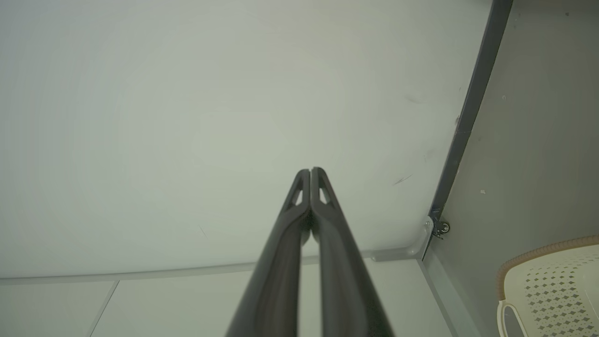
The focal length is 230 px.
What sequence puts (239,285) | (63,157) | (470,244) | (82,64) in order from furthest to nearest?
(239,285) → (470,244) → (63,157) → (82,64)

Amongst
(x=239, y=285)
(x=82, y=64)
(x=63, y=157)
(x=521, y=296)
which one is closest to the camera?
(x=521, y=296)

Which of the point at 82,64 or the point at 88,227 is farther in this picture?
the point at 88,227

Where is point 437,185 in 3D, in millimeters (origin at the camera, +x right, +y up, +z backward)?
(445, -61, -735)

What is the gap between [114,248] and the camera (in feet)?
2.674

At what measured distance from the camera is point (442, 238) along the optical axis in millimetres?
810

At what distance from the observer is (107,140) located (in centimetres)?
57.0

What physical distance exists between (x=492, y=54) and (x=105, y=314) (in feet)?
4.536

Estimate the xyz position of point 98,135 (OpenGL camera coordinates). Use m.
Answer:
(-0.494, 0.076, -0.561)

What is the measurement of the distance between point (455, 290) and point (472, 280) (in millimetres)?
110

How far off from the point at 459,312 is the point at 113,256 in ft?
3.950

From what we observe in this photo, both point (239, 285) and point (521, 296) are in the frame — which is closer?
point (521, 296)

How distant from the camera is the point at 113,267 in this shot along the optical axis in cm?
88.0

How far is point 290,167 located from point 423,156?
38.4 centimetres

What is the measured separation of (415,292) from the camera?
767 millimetres

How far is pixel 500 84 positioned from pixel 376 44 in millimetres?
309

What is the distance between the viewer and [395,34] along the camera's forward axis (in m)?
0.477

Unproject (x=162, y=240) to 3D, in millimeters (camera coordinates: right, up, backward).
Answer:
(-478, -263, -806)

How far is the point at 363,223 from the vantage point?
32.18 inches

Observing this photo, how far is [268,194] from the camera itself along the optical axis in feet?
2.342

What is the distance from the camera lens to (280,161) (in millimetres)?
644

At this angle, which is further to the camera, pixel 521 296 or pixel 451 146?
pixel 451 146

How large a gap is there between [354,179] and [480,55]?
42.3 centimetres
